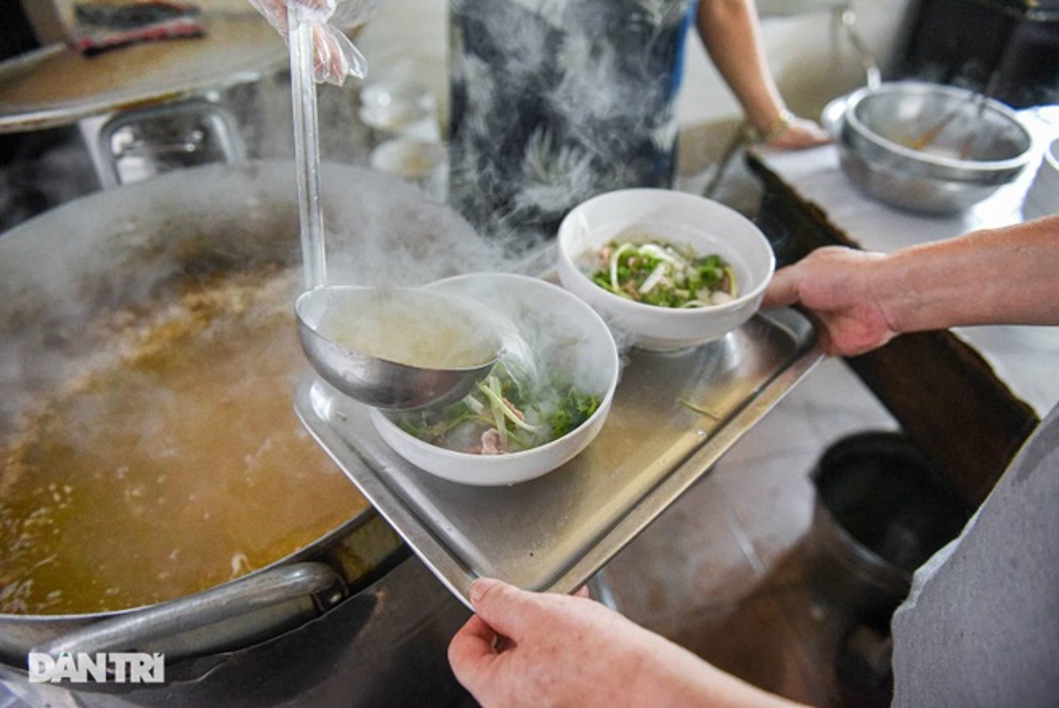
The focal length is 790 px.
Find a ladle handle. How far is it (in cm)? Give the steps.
Pixel: (307, 148)
Endpoints: (291, 4), (316, 286)
Size in the image = √((316 − 291)² + (286 − 4)²) = 283 px
True size ≈ 20.9 cm
Distance = focal length × true size / size in the image = 790 × 20.9 / 283 = 58.3 cm
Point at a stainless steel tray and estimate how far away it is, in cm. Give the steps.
Pixel: (589, 484)
Endpoints: (392, 522), (815, 363)
Size in the image = √((815 − 392)² + (522 − 363)²) = 452 px
True size ≈ 34.1 cm
Distance = focal length × true size / size in the image = 790 × 34.1 / 452 = 59.6 cm
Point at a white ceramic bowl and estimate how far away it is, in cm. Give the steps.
Pixel: (554, 350)
Endpoints: (454, 479), (576, 299)
Size in the image = √((576 − 454)² + (479 − 299)²) = 217 px
True size ≈ 17.7 cm
Distance = focal length × true size / size in the image = 790 × 17.7 / 217 = 64.4 cm
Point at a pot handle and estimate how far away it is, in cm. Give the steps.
Pixel: (214, 617)
Endpoints: (34, 649), (342, 585)
Size in the image = √((342 − 34)² + (649 − 585)²) = 315 px
True size ≈ 22.5 cm
Distance = focal length × true size / size in the image = 790 × 22.5 / 315 = 56.4 cm
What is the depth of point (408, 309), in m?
0.63
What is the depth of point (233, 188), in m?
0.97
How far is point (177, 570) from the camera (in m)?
0.66
